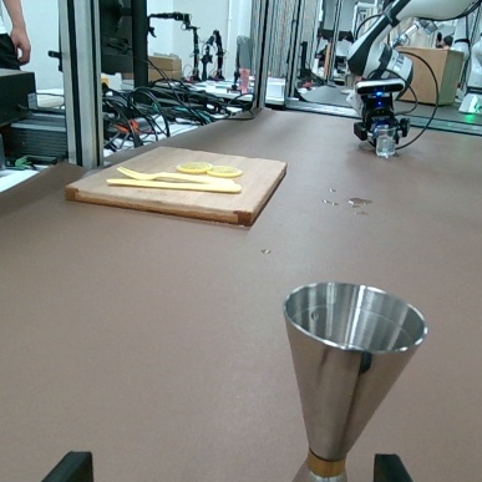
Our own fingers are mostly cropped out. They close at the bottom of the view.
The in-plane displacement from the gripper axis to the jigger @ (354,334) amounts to 4 centimetres right and 4 centimetres up.
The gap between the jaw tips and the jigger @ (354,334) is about 6 centimetres.
